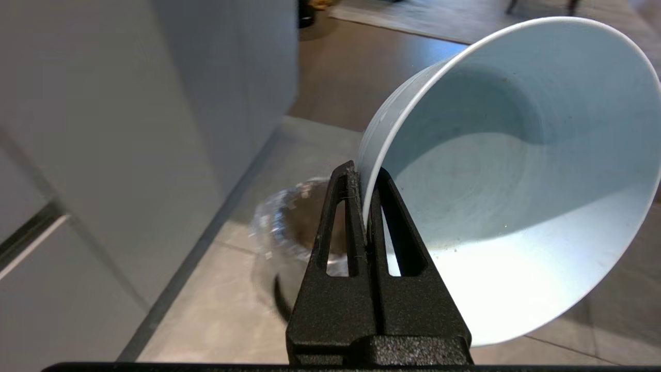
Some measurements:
Q: Less than 1000 mm between the lens and the surface at x=397, y=28? Reply YES or NO.
A: NO
Q: depth from camera for the surface at x=37, y=46
Report lengths in mm. Tell me briefly.
A: The surface at x=37, y=46 is at a depth of 348 mm.
Q: Estimate how far the surface at x=397, y=28 lies from the surface at x=214, y=128 in the physical scene. Report lengths in mm. Answer in a sentence.
A: The vector from the surface at x=214, y=128 to the surface at x=397, y=28 has a length of 1601 mm.
Q: Find the depth of the surface at x=291, y=174. Report lengths in mm. Use a full sentence.
A: The distance between the camera and the surface at x=291, y=174 comes out to 1085 mm.
Q: depth of the surface at x=149, y=71
Report lengths in mm. Answer in a sentence.
A: From the lens, the surface at x=149, y=71 is about 499 mm away.
Q: How far away does the surface at x=16, y=136 sit from the point where this was shot, in mm? Answer in a sentence.
A: Along the camera's viewing axis, the surface at x=16, y=136 is 349 mm out.
Q: Looking at this photo, what's the depth of the surface at x=248, y=306, in mm? Answer in a sentence.
A: The surface at x=248, y=306 has a depth from the camera of 794 mm.
Q: Looking at this photo, what's the depth of the surface at x=214, y=128, in mm? Answer in a sentence.
A: From the viewpoint of this photo, the surface at x=214, y=128 is 717 mm away.
